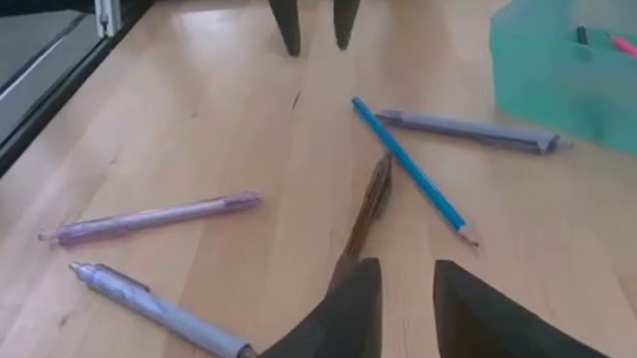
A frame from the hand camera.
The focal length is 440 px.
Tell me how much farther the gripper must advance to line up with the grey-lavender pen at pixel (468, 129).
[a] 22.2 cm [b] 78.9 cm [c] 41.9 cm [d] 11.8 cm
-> a
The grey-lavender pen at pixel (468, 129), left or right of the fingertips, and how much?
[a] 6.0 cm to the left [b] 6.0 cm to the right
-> b
